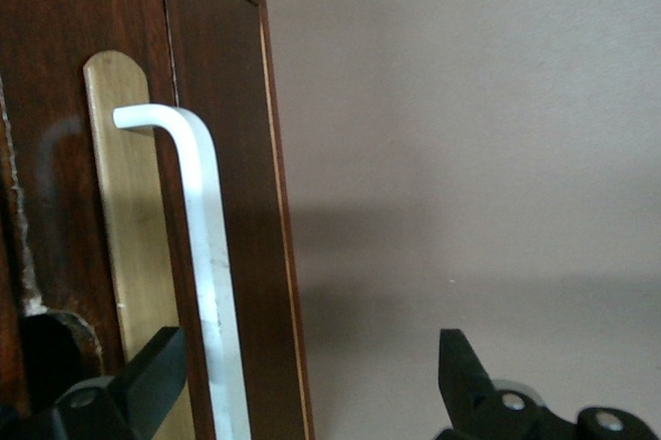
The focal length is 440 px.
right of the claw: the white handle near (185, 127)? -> No
